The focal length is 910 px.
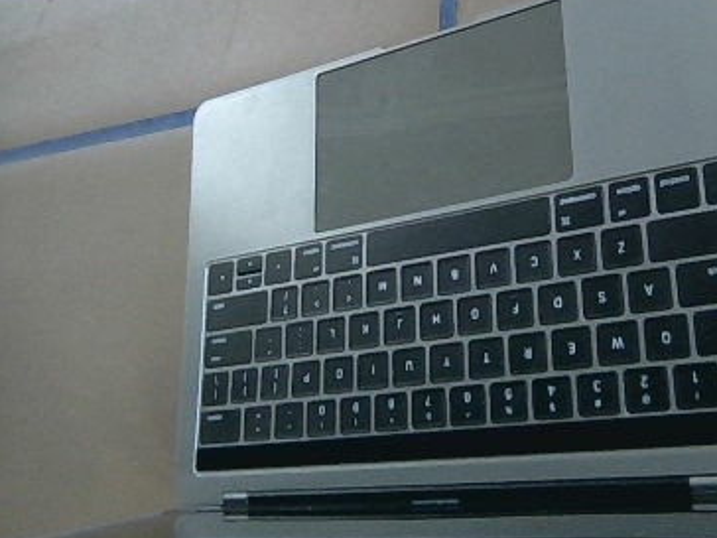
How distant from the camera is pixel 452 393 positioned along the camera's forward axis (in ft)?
1.247

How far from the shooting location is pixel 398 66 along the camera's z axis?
43.6 centimetres

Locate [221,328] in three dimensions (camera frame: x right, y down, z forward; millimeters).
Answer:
(-68, 29, 467)

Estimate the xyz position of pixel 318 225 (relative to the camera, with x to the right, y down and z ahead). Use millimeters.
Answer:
(-19, -21, 443)

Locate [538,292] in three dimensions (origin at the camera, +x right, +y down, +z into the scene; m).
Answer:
(0.073, 0.010, 0.366)

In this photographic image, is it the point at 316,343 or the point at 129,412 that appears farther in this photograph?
the point at 129,412

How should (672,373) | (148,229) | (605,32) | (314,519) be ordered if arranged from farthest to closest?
(148,229), (314,519), (605,32), (672,373)

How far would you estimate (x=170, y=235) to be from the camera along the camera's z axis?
0.517 metres

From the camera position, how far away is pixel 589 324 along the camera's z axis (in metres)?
0.351

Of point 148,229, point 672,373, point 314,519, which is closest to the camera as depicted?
point 672,373

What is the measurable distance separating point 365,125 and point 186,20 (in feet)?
0.565

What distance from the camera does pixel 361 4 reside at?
0.470 meters

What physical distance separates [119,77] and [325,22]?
161mm

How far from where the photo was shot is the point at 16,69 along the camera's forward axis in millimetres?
645

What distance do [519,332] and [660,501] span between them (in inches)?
3.37

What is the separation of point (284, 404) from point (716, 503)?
0.200m

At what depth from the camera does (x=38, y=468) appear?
1.773ft

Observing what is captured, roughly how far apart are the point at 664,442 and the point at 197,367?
0.241m

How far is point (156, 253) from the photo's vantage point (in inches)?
20.52

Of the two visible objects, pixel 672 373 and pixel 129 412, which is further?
pixel 129 412

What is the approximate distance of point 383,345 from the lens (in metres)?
0.407

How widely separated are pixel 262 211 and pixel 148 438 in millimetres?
135

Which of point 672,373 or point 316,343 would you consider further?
point 316,343
